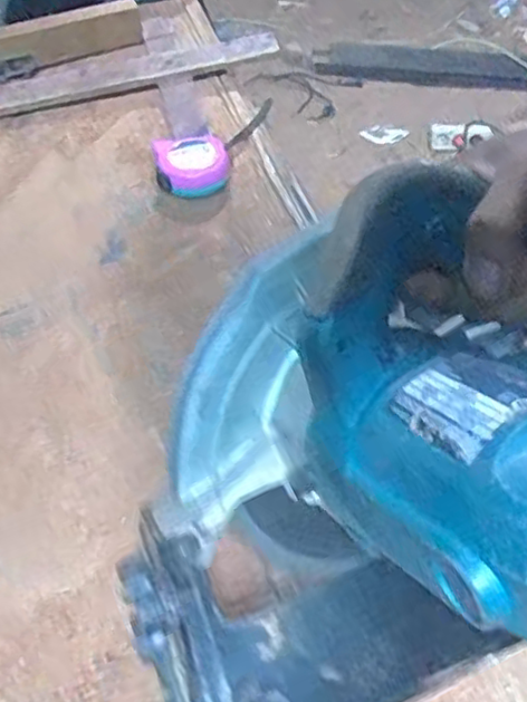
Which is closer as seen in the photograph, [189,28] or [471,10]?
[189,28]

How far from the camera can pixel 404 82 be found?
2.134 metres

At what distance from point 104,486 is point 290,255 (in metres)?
0.271

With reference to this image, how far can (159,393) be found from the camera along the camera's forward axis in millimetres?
598

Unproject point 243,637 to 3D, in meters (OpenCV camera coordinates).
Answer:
(-0.008, 0.139, 0.389)

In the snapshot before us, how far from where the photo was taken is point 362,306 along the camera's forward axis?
1.002 ft

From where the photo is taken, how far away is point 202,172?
27.44 inches

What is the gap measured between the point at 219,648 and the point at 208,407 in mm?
117

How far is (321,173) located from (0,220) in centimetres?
124.5

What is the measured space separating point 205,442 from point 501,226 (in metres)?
0.175

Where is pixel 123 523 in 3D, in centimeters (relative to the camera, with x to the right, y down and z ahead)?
(-9.6, 11.8, 54.8)

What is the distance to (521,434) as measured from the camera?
242mm

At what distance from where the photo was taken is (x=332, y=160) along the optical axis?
186.9 centimetres

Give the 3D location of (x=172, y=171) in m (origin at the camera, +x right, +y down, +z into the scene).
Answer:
(-0.086, -0.170, 0.692)

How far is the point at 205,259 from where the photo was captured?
658 millimetres

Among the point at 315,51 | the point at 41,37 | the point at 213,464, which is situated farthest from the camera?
the point at 315,51

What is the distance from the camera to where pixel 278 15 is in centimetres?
255.4

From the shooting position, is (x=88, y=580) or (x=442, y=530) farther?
(x=88, y=580)

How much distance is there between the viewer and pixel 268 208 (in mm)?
713

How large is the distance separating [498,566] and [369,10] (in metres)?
2.631

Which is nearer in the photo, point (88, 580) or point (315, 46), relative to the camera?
point (88, 580)

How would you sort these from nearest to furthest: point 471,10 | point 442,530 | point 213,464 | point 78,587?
point 442,530, point 213,464, point 78,587, point 471,10

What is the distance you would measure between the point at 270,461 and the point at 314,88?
1908 millimetres
